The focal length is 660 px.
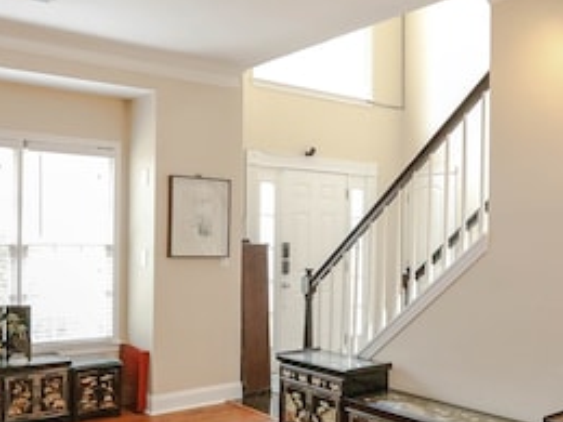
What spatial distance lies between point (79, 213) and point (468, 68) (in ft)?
13.1

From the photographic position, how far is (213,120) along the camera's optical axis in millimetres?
5529

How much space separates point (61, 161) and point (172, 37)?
1407 millimetres

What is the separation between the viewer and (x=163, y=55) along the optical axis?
203 inches

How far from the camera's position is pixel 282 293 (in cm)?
650

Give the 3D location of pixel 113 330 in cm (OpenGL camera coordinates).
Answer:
(-142, -102, -558)

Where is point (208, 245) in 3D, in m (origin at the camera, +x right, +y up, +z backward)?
(-0.60, -0.29, -5.48)

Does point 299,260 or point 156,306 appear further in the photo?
point 299,260

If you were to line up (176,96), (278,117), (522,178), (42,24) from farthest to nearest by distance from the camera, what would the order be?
(278,117)
(176,96)
(42,24)
(522,178)

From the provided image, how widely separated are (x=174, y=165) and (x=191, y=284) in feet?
3.22

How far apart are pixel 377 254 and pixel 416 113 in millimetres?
3474

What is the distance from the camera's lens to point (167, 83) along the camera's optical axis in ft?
17.3

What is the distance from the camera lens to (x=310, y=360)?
4.16m

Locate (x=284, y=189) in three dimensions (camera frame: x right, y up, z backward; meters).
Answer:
(0.04, 0.21, -6.58)

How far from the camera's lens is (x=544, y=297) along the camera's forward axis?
128 inches

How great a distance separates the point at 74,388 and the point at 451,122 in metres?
3.33

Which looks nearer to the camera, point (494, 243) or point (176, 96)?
point (494, 243)

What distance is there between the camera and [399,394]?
3872mm

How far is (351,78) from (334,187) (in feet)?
3.99

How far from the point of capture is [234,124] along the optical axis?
5.65 m

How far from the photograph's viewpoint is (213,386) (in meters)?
5.49

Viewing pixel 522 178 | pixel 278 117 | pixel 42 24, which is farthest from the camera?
pixel 278 117
